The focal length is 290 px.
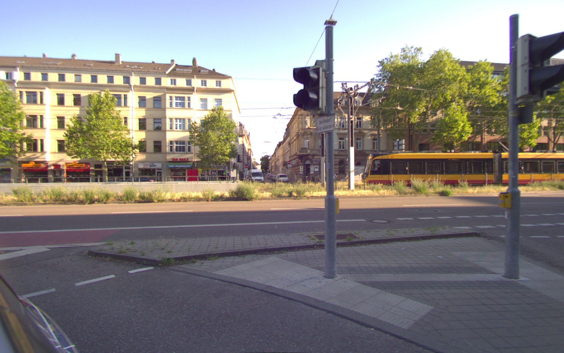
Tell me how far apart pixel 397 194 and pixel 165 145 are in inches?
1525

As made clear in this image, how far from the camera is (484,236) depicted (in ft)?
21.7

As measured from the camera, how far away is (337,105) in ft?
12.5

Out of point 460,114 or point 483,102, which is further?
point 483,102

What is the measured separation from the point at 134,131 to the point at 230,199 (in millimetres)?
37632

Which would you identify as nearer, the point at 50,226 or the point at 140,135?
the point at 50,226

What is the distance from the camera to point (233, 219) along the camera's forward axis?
9325mm

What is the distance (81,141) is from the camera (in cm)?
3610

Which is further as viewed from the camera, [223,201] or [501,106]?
[501,106]

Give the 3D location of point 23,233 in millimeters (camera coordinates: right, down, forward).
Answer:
(-6531, 1435, 7516)

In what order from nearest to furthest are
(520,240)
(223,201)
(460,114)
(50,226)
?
(520,240) → (50,226) → (223,201) → (460,114)

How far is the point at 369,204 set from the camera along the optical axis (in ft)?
44.2

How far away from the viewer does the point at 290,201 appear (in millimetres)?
14232

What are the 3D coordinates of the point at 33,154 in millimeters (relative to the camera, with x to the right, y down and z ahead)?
(-35723, -3013, 42888)

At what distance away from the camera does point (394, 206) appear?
41.8ft

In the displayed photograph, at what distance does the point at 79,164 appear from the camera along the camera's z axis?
43.8 meters

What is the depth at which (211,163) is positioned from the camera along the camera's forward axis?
132 ft

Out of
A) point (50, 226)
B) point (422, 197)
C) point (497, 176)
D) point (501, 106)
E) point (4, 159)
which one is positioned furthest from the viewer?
point (501, 106)

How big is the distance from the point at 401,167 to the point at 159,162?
115ft

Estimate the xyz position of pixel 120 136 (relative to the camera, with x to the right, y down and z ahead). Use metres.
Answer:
(-21.88, -5.30, 40.85)

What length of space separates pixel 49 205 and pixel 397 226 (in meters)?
14.6

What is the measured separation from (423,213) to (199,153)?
134ft

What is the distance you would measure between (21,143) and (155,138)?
16.7 metres
